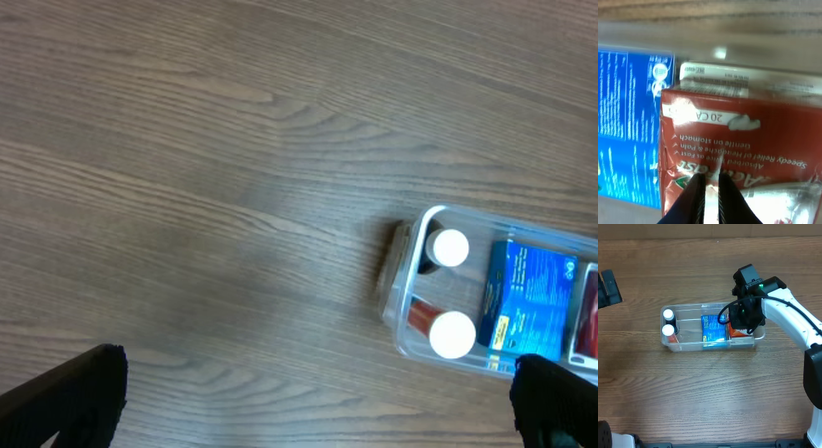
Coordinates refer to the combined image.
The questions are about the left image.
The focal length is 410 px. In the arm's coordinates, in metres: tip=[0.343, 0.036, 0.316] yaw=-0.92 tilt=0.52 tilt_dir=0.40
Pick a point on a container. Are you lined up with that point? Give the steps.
Container: at (409, 269)
Spot straight below the gripper: (272, 271)
Offset right in the picture ≈ 0.108 m
Offset up in the picture ≈ 0.008 m
Picture right, in the arm's axes = (cos(yaw), sin(yaw)) = (cos(-0.92), sin(-0.92)) = (0.606, -0.796)
Picture up, in the arm's axes = (-sin(yaw), cos(yaw)) = (0.796, 0.606)
Move = offset right × picture right + offset up × picture up = 0.108 × (0.606, -0.796) + 0.008 × (0.796, 0.606) = (0.072, -0.081) m
Target = tip + move = (0.343, 0.036) + (0.072, -0.081) = (0.415, -0.045) m
Length of the move = √(0.072² + (-0.081)²) = 0.108 m
Lined up (within 0.02 m)? 0.108 ≥ 0.02, so no
